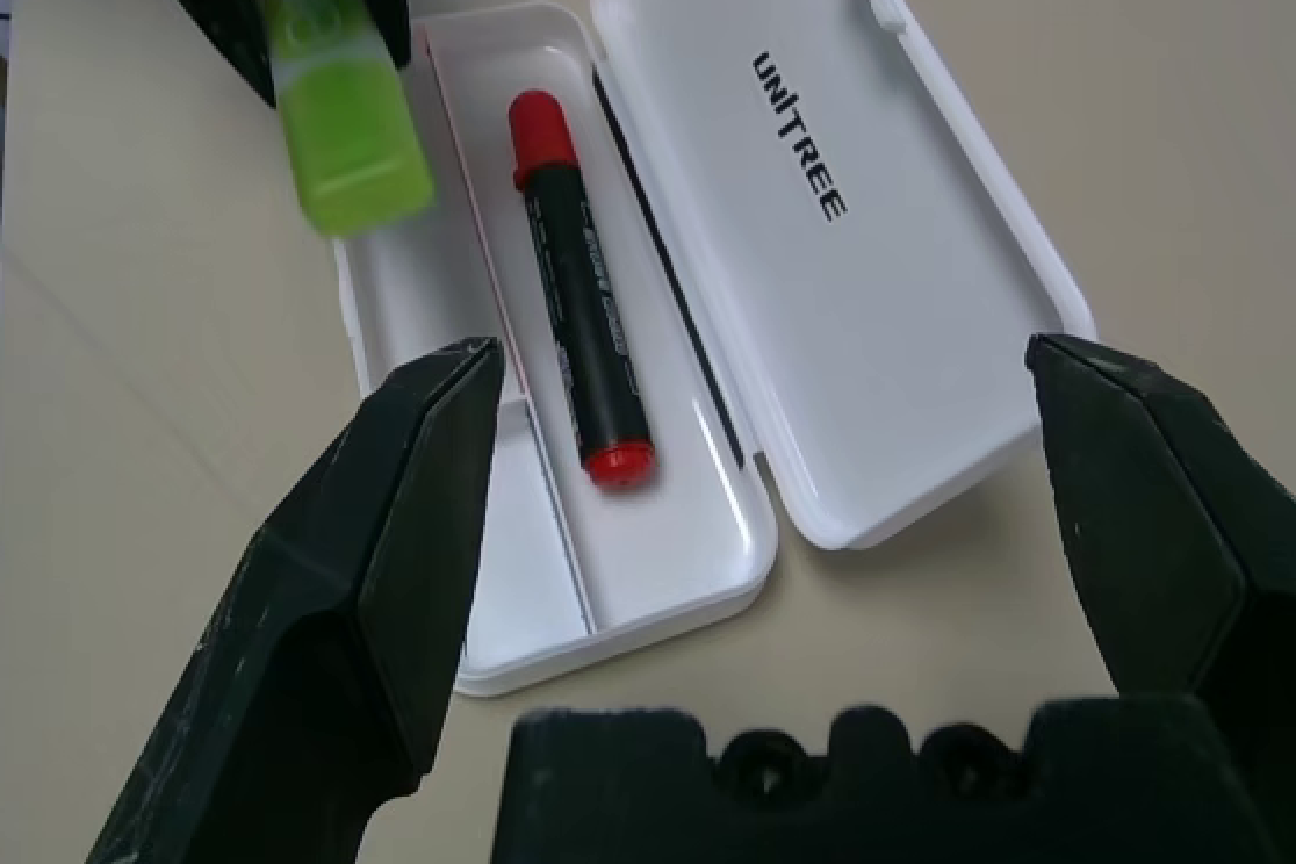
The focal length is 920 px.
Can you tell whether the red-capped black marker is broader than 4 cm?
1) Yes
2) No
2)

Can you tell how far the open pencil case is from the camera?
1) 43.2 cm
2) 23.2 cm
2)

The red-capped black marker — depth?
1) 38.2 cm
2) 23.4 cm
2)

